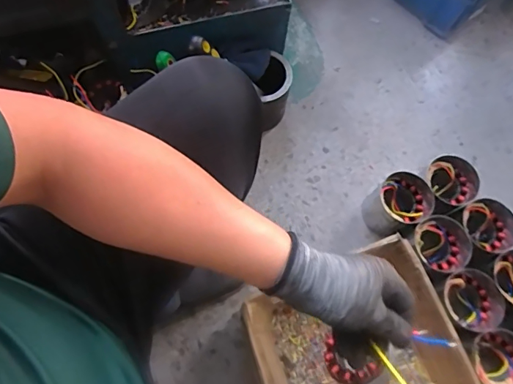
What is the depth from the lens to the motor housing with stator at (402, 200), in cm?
82.8
